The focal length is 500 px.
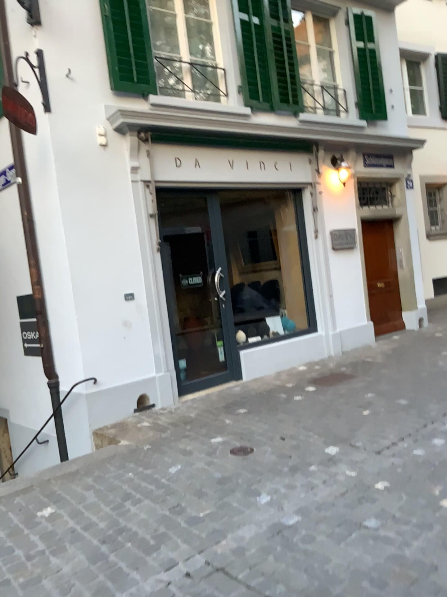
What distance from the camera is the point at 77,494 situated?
3.35 m

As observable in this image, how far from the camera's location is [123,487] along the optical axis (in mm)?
3389

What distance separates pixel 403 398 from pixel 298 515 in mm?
2195

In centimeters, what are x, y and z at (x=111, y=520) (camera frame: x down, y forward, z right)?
(136, 297, -66)

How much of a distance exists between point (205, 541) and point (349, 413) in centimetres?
216

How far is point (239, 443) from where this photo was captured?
400cm

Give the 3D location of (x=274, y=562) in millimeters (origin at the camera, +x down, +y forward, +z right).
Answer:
(1290, 2379, 250)

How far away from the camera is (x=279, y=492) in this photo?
10.2 feet

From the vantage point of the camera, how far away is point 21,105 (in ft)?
13.7

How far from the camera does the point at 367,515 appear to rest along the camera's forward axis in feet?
8.77

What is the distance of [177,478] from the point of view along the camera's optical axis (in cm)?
346

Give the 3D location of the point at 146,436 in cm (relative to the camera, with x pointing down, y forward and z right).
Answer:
(127, 440, -67)

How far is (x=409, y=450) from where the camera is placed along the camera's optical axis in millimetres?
3457

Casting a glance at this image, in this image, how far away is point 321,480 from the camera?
319 cm
